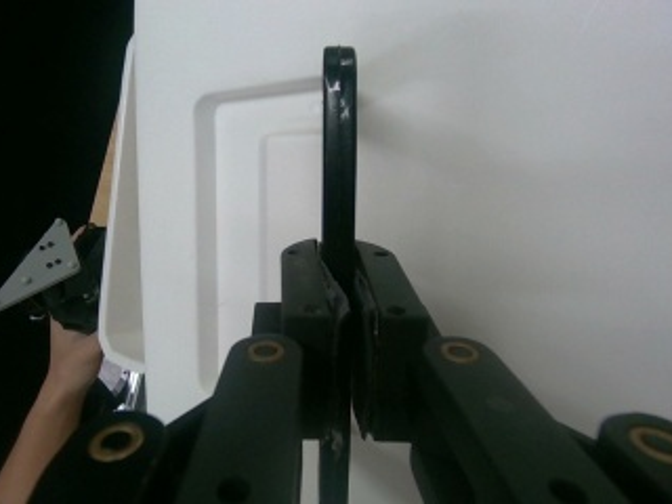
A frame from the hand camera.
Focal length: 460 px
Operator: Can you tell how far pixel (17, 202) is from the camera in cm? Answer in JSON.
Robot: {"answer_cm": 104.1}
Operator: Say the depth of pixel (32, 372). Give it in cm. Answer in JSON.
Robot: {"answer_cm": 117.9}
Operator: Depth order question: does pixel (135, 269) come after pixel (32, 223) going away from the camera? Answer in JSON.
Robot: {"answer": false}
